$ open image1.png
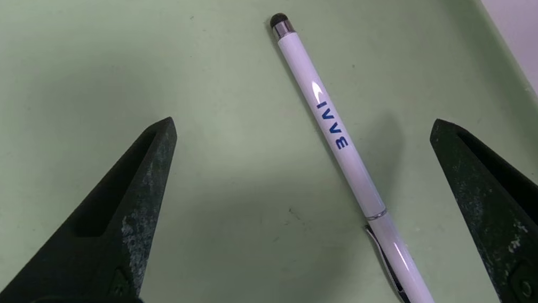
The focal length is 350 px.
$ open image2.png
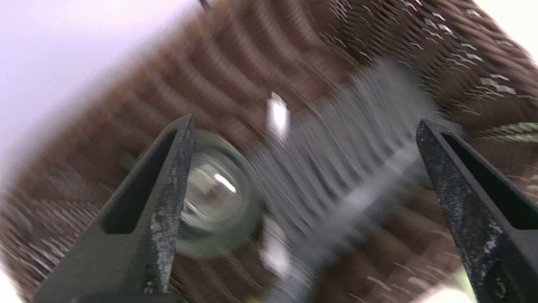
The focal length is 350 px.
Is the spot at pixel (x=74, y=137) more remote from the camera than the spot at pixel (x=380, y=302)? yes
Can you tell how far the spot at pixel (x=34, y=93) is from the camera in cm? 19.4 cm
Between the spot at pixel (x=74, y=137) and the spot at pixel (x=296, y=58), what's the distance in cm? 17.4 cm
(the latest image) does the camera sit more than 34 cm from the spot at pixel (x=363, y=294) no
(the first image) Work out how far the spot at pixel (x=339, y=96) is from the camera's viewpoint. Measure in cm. 14.6 cm
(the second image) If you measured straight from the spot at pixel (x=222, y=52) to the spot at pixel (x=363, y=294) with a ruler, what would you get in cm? 17.2 cm
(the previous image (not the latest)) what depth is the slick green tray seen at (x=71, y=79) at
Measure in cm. 14.9 cm
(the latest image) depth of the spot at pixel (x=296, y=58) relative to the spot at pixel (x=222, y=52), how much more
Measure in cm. 4.9 cm
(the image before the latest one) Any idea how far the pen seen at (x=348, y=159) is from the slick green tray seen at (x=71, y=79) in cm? 12.2 cm
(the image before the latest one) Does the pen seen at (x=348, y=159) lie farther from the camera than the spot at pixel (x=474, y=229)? yes
